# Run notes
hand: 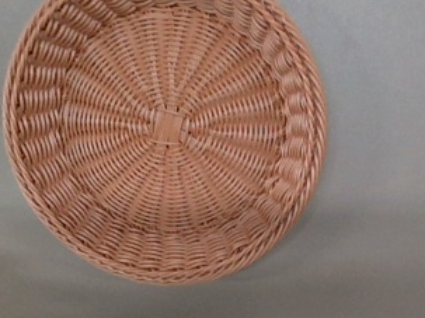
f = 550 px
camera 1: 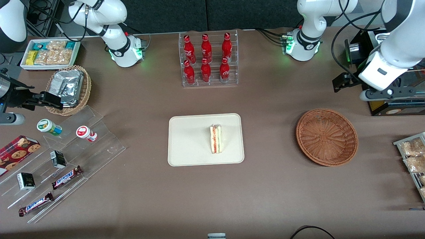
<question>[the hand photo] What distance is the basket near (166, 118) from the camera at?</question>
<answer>Looks like 0.546 metres.</answer>
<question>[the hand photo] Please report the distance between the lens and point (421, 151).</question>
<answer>Depth: 0.533 metres.</answer>
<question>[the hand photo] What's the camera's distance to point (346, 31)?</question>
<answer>0.526 metres or so.</answer>
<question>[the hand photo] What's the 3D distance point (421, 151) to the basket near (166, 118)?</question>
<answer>Around 0.254 metres.</answer>
